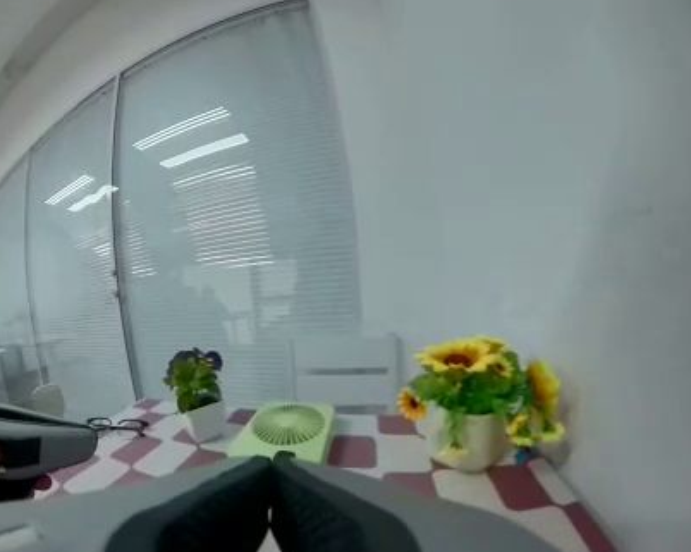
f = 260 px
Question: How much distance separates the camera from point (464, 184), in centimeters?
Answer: 82.5 cm.

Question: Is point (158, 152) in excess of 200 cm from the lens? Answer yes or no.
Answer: No.

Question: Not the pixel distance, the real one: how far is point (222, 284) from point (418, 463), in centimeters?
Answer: 85.2 cm.

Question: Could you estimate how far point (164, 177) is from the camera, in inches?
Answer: 37.0 in.

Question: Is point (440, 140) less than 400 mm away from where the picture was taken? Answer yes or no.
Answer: No.

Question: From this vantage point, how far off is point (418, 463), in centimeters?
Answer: 29.6 cm.

